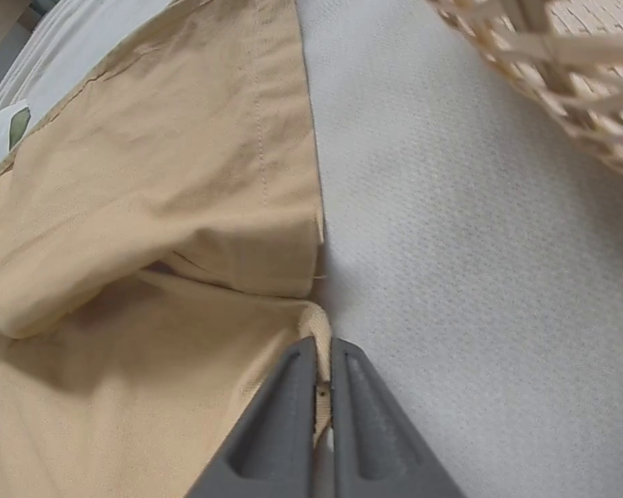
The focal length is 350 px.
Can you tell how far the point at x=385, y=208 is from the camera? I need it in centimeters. 9.9 centimeters
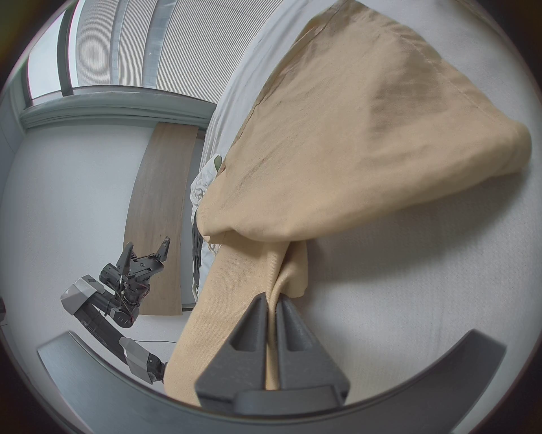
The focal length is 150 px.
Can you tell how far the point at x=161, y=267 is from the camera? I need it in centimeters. 29.9 centimeters
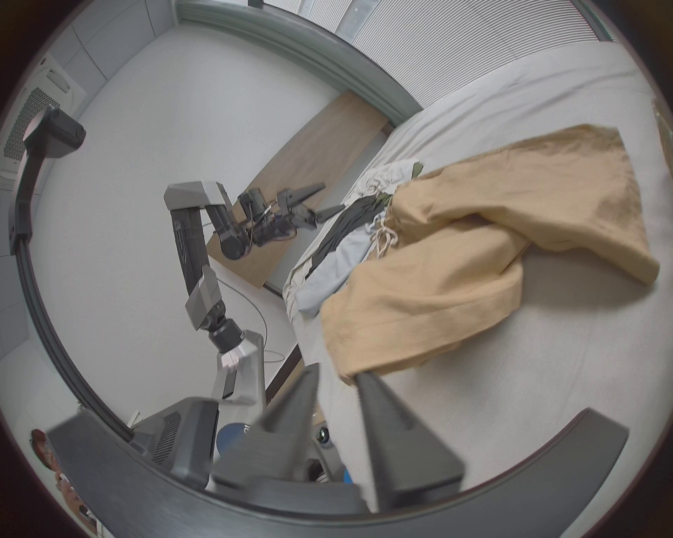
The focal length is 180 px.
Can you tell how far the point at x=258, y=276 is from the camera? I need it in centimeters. 95.4 centimeters
